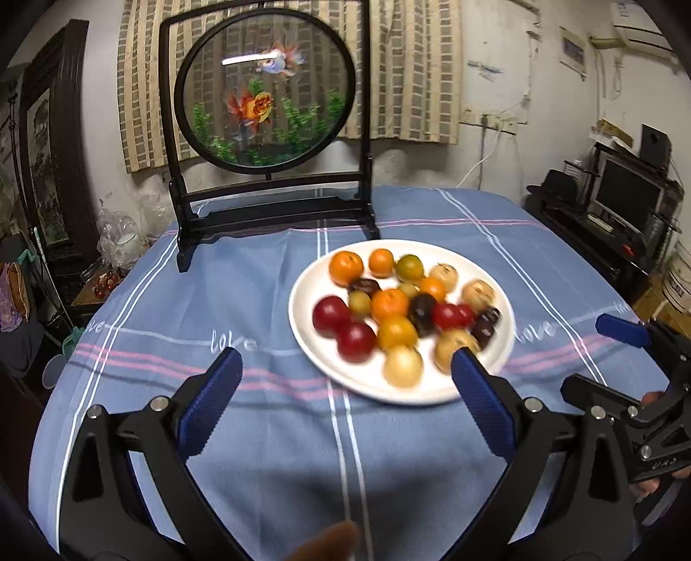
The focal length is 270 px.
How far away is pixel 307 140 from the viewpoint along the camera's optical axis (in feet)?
1.31

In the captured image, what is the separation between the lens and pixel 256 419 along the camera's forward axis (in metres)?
0.20

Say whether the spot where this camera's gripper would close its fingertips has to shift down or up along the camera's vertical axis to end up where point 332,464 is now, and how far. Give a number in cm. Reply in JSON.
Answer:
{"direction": "down", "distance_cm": 11.7}

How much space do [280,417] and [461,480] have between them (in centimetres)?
16.5

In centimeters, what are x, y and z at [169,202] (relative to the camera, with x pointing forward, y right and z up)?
(101.6, -82.6, 33.2)

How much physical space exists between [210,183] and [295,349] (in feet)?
3.42

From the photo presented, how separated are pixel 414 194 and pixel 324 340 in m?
0.46

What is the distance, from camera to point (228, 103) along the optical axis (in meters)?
0.33

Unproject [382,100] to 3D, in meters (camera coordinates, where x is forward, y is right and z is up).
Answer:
(0.854, 0.141, 0.660)

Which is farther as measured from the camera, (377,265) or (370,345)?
(377,265)

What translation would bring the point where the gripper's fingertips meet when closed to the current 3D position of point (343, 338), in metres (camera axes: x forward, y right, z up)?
(0.108, -0.001, -0.024)

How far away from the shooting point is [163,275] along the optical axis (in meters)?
0.37

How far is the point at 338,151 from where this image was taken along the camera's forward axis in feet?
3.32

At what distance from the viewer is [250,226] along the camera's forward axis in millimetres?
460

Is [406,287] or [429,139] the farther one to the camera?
[429,139]

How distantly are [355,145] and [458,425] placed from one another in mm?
1049

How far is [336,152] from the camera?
1.01 metres

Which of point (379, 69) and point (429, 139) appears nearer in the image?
point (379, 69)

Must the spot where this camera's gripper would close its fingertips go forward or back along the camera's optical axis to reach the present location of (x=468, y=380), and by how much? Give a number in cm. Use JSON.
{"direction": "back", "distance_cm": 3.9}

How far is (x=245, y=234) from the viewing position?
1.549 feet

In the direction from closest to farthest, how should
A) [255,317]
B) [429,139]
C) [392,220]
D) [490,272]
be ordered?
[255,317], [490,272], [392,220], [429,139]

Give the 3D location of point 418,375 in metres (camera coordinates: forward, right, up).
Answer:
(0.210, 0.063, -0.087)

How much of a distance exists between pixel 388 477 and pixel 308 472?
0.208 feet

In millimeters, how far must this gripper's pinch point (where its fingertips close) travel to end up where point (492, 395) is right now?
76

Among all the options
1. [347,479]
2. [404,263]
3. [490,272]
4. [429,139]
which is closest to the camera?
[347,479]

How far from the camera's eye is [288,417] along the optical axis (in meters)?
0.20

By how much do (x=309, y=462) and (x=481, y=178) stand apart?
129.1 centimetres
